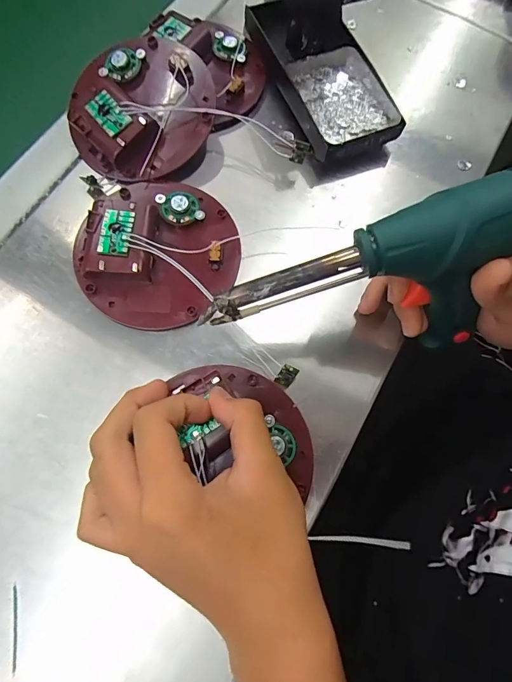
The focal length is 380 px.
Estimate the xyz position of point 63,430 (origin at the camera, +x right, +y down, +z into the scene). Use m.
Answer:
(-0.128, 0.060, 0.253)

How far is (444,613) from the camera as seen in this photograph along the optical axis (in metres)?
0.25

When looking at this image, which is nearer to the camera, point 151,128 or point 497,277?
point 497,277

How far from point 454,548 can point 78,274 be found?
1.091 ft

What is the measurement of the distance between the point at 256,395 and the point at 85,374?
121 millimetres

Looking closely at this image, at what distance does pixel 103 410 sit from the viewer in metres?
0.26

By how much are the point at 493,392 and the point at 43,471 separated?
1.361 feet

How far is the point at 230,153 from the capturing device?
0.35 m

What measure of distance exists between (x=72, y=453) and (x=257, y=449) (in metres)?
0.13

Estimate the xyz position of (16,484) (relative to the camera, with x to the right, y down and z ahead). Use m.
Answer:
(-0.151, 0.090, 0.240)

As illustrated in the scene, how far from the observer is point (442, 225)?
0.19m

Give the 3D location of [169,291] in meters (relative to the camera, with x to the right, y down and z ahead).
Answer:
(-0.064, -0.036, 0.282)

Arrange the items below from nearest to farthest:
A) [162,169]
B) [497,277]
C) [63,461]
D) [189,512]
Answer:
1. [189,512]
2. [497,277]
3. [63,461]
4. [162,169]

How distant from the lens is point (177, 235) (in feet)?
0.98

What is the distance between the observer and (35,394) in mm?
259

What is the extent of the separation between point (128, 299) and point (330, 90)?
0.25 metres

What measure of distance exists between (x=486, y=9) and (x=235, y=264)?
0.41 meters

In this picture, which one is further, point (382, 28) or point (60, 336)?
point (382, 28)

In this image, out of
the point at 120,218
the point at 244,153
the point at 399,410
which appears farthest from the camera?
the point at 399,410

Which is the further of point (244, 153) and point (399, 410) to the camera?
point (399, 410)

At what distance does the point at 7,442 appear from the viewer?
249 mm

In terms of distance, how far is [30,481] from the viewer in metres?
0.24

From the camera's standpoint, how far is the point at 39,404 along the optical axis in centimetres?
25.7
